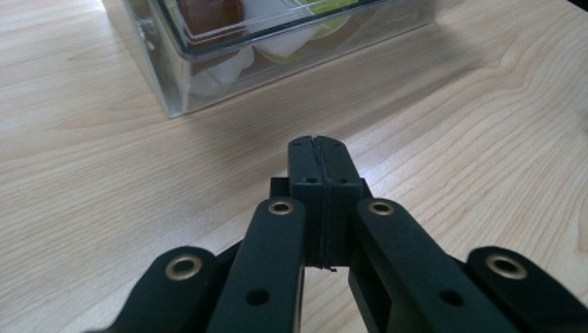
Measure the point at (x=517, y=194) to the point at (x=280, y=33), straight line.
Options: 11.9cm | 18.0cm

18.0cm

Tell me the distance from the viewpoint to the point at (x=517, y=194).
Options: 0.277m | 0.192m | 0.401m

0.192m

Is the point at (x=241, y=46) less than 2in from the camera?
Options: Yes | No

No

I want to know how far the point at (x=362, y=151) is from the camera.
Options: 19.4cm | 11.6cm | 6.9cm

19.4cm

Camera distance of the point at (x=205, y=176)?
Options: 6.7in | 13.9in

6.7in

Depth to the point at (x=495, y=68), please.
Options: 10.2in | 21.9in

10.2in

